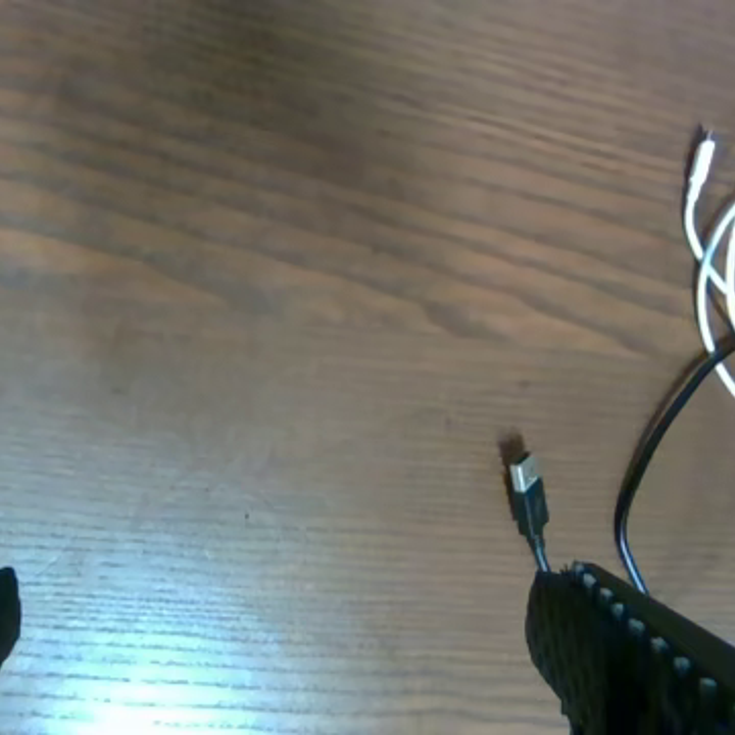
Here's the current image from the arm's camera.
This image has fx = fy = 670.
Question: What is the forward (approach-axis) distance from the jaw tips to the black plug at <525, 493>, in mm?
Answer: I'd say 153 millimetres.

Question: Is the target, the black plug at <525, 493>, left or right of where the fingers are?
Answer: Confirmed: right.

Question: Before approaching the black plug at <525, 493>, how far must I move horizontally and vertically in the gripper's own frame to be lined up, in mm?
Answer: You'd move 103 millimetres right and 95 millimetres down.

